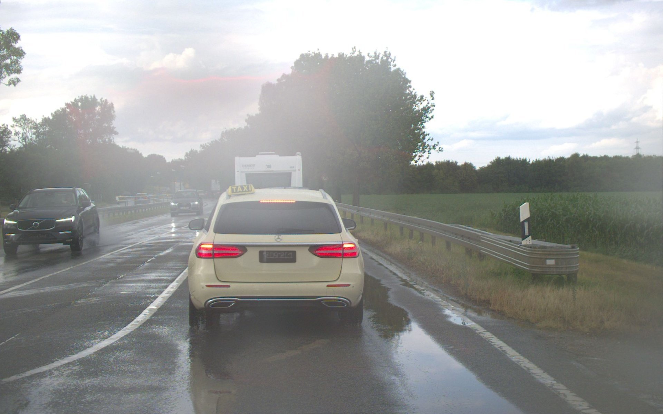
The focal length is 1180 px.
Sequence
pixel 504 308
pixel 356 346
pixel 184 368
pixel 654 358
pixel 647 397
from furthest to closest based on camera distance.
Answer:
pixel 504 308
pixel 356 346
pixel 654 358
pixel 184 368
pixel 647 397

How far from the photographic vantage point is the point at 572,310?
12995mm

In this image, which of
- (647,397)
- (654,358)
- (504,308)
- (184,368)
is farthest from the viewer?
(504,308)

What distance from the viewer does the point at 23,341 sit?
11611 millimetres

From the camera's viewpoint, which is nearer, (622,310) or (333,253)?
(333,253)

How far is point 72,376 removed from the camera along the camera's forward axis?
9.51 metres

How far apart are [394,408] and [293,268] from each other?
3.64 m

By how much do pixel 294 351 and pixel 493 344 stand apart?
6.21ft

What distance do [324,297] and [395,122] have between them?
67.4 metres

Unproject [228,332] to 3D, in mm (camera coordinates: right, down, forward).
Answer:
(-1003, 1279, 11779)

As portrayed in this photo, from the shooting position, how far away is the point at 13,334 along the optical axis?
12.3 metres

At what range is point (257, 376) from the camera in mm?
9410

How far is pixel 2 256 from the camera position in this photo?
32035mm

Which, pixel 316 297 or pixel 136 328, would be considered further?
pixel 136 328

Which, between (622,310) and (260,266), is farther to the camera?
(622,310)

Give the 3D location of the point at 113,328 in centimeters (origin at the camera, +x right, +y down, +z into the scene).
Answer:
(-233, 135, 1278)

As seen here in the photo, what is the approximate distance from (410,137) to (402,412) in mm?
72039

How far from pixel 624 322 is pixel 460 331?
168 cm

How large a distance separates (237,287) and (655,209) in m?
26.8

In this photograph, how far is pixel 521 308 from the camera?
13.6 metres

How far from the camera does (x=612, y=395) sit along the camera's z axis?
28.7 feet

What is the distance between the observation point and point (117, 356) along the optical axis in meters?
10.8

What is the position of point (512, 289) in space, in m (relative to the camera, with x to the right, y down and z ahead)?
(2.37, 1.12, 15.30)
